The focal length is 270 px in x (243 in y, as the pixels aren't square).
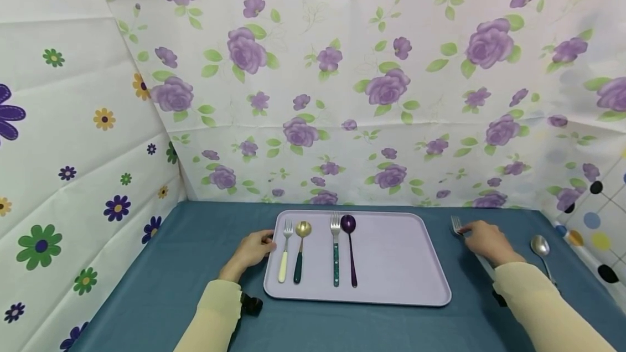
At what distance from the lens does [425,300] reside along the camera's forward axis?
533 millimetres

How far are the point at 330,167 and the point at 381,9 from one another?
1.219 ft

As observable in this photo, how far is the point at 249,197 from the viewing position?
775 millimetres

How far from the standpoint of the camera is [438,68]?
54.1 centimetres

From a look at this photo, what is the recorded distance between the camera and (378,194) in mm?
766

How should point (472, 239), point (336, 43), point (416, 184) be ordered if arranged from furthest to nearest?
point (416, 184), point (472, 239), point (336, 43)

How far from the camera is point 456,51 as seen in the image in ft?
1.716

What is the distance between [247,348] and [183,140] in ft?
1.639

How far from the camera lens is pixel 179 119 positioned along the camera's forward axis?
0.594 metres

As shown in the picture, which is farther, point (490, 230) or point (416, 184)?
point (416, 184)

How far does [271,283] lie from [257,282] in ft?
0.101

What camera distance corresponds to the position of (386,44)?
1.682ft

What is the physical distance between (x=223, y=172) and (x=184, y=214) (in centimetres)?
17.2

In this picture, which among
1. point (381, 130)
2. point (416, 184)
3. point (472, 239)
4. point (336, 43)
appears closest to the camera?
point (336, 43)

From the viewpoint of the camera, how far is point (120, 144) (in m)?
0.503

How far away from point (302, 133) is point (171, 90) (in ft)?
0.964

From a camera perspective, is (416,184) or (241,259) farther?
(416,184)

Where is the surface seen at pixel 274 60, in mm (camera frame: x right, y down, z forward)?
(-76, -250, 534)

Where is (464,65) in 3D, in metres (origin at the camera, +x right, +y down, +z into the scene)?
(0.289, -0.235, 0.541)

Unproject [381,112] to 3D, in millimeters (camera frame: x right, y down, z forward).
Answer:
(148, -154, 604)

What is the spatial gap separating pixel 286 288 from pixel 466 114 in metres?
0.560

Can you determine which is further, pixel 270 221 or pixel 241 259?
pixel 270 221

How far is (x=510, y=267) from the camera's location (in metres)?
0.457
